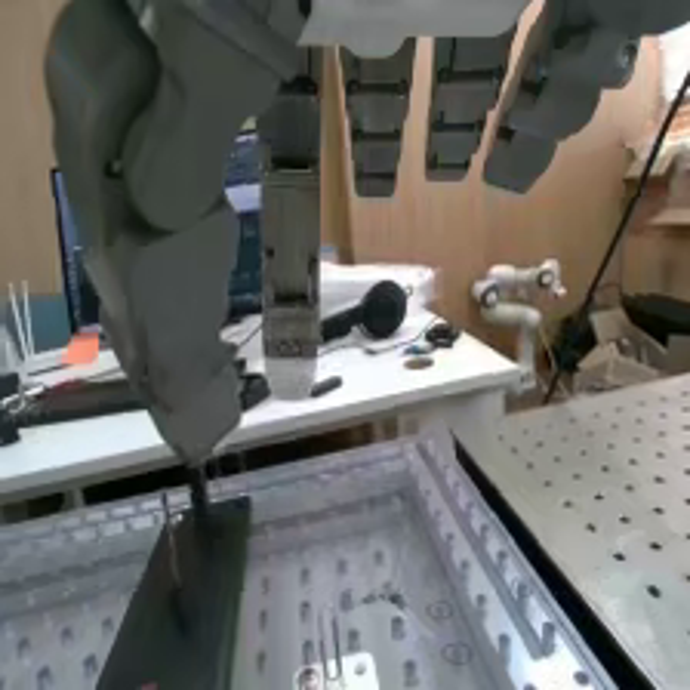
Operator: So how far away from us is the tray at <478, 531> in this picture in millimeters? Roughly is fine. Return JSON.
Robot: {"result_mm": 289}
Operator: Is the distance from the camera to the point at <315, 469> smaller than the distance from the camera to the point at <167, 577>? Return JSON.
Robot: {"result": false}
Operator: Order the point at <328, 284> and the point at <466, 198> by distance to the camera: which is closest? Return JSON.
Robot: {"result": "point at <328, 284>"}
